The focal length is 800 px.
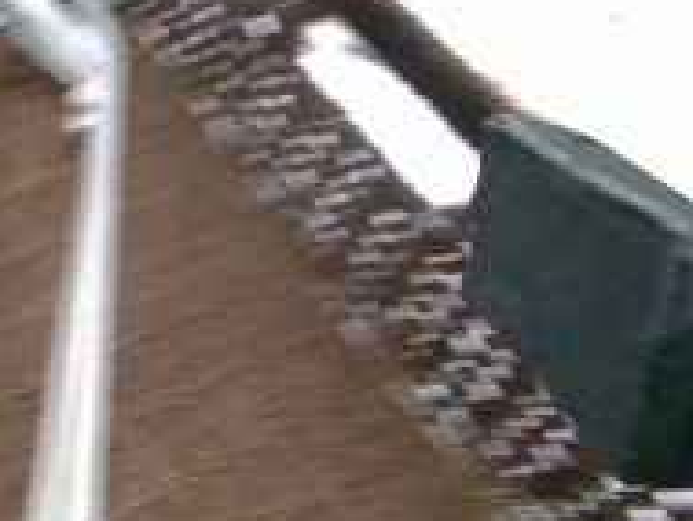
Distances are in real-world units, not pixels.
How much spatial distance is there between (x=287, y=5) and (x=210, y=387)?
0.135 meters

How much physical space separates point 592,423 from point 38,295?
0.220 m

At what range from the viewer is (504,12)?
451mm

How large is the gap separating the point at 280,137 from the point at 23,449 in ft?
0.483

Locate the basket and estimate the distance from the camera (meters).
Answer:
[243, 409], 0.271 meters

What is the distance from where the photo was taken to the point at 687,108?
442 millimetres

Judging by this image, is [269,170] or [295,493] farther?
[269,170]

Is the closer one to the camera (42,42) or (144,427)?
(144,427)

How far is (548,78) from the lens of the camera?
426 mm

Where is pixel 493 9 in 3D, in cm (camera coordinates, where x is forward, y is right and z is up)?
(45.1, 7.6, 13.6)

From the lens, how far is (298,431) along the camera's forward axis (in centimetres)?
27.3

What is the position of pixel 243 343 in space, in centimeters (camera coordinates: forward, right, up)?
(28.6, -3.8, -3.0)

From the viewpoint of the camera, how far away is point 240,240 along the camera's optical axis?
0.312m

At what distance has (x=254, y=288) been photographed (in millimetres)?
301

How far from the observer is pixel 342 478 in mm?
268

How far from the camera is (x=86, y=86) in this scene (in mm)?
321

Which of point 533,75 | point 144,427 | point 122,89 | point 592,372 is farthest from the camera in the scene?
point 533,75

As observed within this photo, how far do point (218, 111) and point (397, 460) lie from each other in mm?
158
